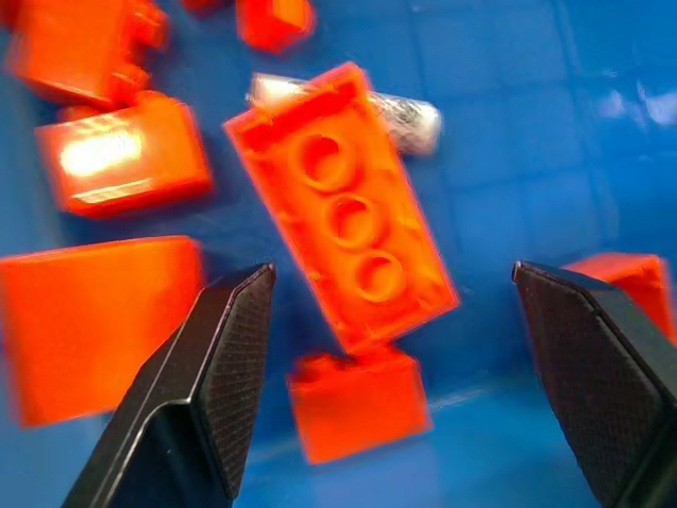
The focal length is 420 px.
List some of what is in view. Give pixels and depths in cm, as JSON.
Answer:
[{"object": "long orange brick", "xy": [344, 206], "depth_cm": 10.4}]

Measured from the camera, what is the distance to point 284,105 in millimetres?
98

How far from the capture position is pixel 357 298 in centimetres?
10.3

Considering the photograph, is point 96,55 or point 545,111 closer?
point 96,55

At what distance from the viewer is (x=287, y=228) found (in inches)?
3.92

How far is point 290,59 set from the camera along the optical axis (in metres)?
0.12

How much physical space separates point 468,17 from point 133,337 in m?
0.14

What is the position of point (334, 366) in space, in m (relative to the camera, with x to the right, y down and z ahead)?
(0.000, 0.030, 0.111)

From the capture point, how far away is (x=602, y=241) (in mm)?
143

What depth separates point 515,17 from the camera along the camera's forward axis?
0.14m

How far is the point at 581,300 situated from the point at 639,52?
126 millimetres

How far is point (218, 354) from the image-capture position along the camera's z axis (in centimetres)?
6.5

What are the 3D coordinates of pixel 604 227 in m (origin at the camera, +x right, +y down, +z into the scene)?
(0.094, -0.009, 0.143)

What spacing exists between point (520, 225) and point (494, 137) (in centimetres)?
3.1

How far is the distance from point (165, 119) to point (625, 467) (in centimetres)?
11.1

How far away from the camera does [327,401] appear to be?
0.11 m

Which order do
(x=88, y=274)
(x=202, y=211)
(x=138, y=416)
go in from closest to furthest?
1. (x=138, y=416)
2. (x=88, y=274)
3. (x=202, y=211)

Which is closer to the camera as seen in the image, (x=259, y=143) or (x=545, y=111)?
(x=259, y=143)
